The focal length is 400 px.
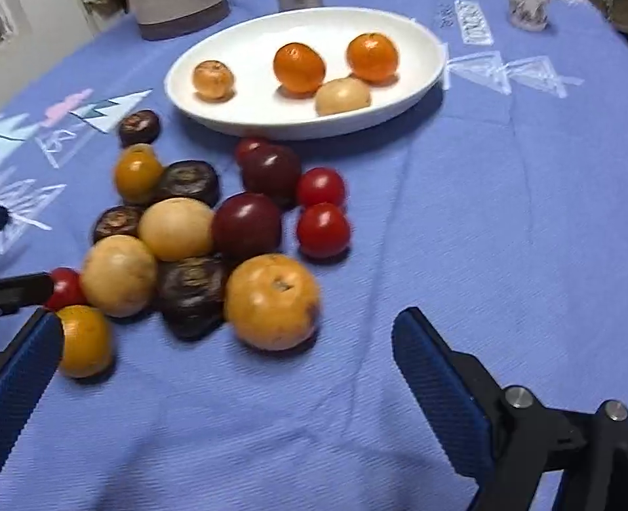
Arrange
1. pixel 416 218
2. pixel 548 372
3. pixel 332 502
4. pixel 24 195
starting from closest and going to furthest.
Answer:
pixel 332 502 → pixel 548 372 → pixel 416 218 → pixel 24 195

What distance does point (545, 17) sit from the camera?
398mm

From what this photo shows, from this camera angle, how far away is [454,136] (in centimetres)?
28.6

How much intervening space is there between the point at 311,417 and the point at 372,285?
0.077m

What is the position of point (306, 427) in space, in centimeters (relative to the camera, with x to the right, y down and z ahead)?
(0.0, 7.5, 16.6)

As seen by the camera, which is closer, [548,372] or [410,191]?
[548,372]

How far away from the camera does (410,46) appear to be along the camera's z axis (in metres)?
0.351

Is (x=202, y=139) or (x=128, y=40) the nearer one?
(x=202, y=139)

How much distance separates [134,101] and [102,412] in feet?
1.129

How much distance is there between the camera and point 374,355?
186mm

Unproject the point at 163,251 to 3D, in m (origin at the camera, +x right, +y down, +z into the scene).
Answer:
(-0.083, -0.001, 0.213)

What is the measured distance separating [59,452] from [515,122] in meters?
0.378

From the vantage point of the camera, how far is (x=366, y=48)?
1.008 ft

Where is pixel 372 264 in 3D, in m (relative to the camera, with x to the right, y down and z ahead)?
(0.032, 0.005, 0.221)

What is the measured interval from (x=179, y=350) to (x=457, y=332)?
0.139 meters

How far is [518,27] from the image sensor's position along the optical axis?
0.417m

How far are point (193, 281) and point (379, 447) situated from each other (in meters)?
0.121

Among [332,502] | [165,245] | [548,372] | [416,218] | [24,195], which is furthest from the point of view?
[24,195]

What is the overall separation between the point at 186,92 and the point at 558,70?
15.22 inches

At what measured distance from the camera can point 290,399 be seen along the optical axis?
17.5 cm

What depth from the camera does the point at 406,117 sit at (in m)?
0.307

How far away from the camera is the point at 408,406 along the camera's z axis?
6.59 inches

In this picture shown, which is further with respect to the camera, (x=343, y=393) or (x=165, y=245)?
(x=165, y=245)
